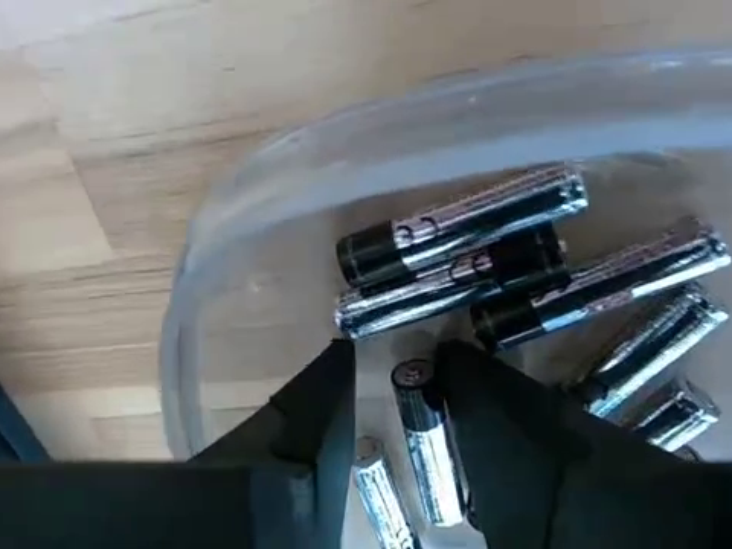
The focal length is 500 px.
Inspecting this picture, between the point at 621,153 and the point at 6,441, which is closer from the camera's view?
the point at 621,153

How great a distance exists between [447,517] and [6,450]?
11.8cm

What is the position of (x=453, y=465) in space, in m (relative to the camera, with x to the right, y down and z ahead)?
(0.020, 0.043, 0.110)

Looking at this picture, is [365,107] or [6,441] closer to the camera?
[365,107]

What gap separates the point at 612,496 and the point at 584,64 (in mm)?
62

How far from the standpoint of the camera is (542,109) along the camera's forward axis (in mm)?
80

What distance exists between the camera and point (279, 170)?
0.090 m

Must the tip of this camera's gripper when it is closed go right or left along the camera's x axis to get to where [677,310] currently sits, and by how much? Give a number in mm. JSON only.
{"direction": "right", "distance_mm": 49}

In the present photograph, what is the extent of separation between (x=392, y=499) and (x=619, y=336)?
0.065 metres

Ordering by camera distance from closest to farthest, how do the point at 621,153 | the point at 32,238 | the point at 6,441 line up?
the point at 621,153 < the point at 32,238 < the point at 6,441

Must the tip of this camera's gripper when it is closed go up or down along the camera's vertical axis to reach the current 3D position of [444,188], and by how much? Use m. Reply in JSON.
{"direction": "up", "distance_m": 0.035}

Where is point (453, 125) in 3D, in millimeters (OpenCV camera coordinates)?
(15, -25, 82)

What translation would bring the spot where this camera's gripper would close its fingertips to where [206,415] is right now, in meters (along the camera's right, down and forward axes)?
(-0.049, 0.016, 0.014)

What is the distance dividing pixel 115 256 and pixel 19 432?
0.069 meters

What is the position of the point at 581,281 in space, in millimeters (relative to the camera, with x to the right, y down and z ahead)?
(38, 1, 87)

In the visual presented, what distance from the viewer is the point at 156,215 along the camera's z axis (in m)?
0.098

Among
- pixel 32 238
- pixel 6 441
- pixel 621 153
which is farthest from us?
pixel 6 441

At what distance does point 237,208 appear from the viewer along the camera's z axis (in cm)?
9.4

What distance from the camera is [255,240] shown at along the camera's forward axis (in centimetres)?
9.7

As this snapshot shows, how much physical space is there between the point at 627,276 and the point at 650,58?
0.115ft

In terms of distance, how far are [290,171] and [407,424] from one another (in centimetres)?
5.7

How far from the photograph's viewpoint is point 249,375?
11.5 centimetres

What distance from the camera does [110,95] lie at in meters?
0.088

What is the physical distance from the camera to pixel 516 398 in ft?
0.248

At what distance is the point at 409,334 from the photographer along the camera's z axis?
10.3 centimetres

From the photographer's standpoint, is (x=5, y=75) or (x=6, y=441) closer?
(x=5, y=75)

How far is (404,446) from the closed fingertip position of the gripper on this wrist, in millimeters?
23
